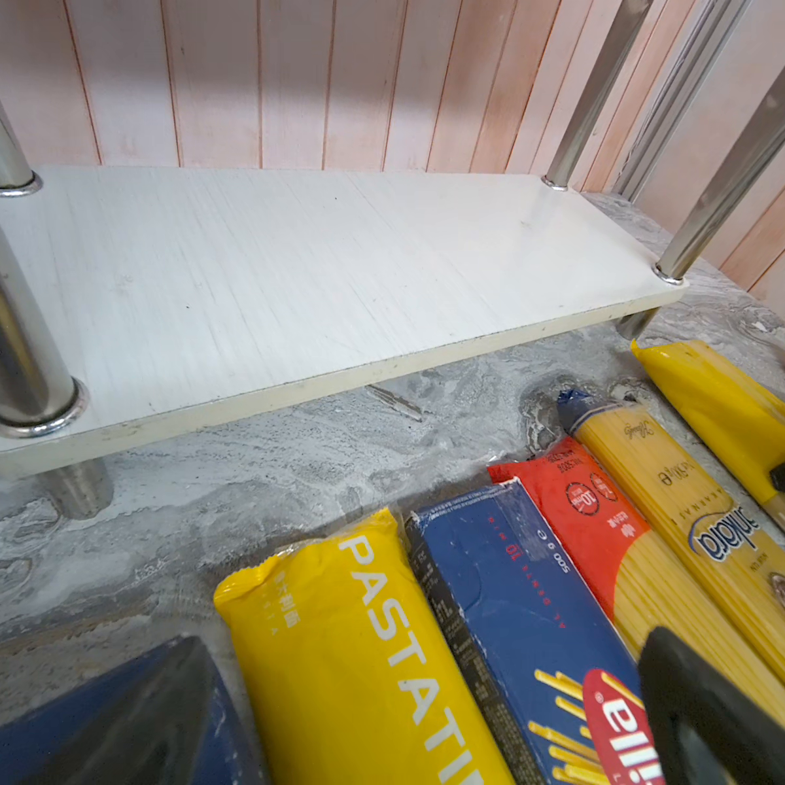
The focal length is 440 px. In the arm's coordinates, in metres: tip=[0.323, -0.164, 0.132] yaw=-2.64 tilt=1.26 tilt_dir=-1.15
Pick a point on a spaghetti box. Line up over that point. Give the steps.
Spaghetti box: at (496, 613)
Going straight down, the gripper lands at: (362, 741)
Gap right in the image ~ 0.054 m
Gap up in the image ~ 0.044 m
Image right, in the arm's axes = (cos(yaw), sin(yaw)) = (cos(-2.64), sin(-2.64)) = (-0.877, -0.481)
Image up, in the arm's axes = (-sin(yaw), cos(yaw)) = (0.481, -0.877)
Move = gap right * image right + gap up * image up = 0.054 * (-0.877, -0.481) + 0.044 * (0.481, -0.877) = (-0.026, -0.065) m
Goal = tip + move = (0.323, -0.164) + (-0.026, -0.065) = (0.297, -0.229) m
Distance to move = sqrt((-0.026)**2 + (-0.065)**2) = 0.070 m
Lined up before the move (within 0.02 m)? 0.070 >= 0.02, so no
